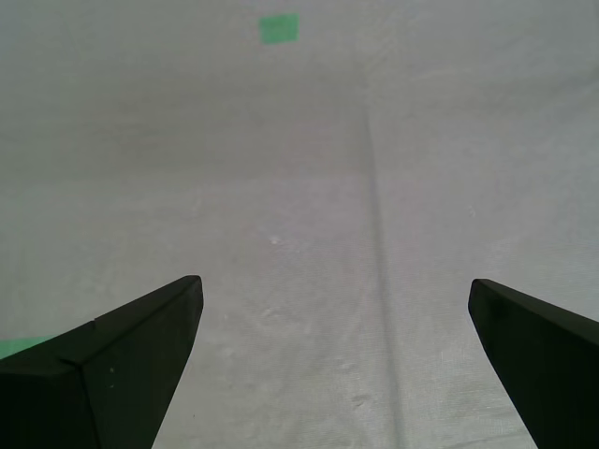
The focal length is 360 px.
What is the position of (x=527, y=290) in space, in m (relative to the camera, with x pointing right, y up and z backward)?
(0.154, -0.045, -0.248)

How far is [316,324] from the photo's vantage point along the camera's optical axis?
0.246 m

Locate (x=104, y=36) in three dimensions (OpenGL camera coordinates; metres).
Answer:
(-0.146, 0.137, -0.260)

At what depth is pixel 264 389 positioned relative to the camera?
24.4 centimetres

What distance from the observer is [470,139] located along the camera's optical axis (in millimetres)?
254

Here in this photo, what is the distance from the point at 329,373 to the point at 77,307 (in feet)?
0.587

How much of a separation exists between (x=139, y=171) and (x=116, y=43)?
0.097 meters

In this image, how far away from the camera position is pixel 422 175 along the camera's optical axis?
0.827 feet

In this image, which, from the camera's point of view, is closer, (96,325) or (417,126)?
(96,325)

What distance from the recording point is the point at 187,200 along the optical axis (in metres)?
0.251

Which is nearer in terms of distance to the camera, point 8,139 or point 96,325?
point 96,325

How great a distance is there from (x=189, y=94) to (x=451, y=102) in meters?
0.187

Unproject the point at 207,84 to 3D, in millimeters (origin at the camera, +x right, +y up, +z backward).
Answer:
(-70, 101, -257)

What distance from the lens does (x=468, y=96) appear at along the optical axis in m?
0.256

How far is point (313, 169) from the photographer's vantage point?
0.827 ft

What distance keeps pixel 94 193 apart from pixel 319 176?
0.158 m

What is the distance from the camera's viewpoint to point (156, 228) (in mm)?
249

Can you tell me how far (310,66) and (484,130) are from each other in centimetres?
13.2

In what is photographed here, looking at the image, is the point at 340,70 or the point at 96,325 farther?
the point at 340,70

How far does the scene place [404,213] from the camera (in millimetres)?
250

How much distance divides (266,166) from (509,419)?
0.245 metres
